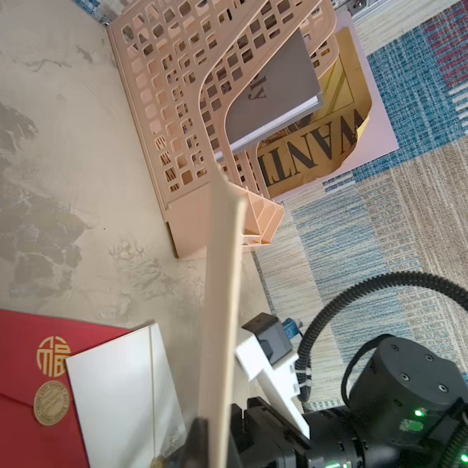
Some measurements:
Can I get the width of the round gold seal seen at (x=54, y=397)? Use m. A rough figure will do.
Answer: Approximately 0.02m.
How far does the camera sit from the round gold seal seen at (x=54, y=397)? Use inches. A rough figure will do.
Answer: Roughly 8in from the viewpoint.
